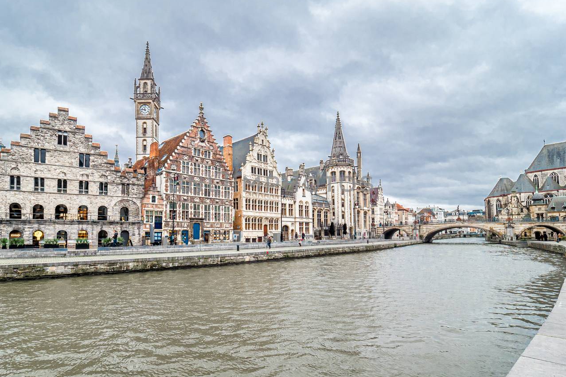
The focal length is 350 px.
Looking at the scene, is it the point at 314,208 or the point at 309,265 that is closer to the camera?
the point at 309,265

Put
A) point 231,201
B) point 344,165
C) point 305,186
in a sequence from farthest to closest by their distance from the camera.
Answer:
1. point 344,165
2. point 305,186
3. point 231,201

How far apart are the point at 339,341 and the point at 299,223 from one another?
51.9 metres

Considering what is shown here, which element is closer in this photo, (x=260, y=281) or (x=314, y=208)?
(x=260, y=281)

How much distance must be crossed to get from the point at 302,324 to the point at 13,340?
890 centimetres

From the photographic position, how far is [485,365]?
871cm

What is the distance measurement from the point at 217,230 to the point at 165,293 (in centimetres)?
2907

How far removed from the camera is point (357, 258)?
128ft

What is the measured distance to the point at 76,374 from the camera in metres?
8.12

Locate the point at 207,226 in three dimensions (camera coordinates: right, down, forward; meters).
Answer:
(-9.84, 4.92, 44.78)

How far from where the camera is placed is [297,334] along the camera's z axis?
36.0ft

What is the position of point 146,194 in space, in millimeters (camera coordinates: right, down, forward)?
(-15546, 705, 38899)

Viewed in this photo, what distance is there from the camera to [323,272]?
25665 mm

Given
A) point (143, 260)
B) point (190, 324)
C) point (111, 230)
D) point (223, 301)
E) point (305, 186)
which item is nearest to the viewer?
point (190, 324)

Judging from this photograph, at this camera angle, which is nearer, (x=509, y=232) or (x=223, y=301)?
(x=223, y=301)

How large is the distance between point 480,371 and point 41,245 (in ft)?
113

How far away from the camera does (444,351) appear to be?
955cm

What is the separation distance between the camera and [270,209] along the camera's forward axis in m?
55.6

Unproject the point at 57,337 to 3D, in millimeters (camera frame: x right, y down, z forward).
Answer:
(-6887, 4541, 10447)

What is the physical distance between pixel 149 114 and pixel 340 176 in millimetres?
43451

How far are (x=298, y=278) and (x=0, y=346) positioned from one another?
51.6 feet

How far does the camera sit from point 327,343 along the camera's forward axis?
1022 cm

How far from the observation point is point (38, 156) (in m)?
33.1
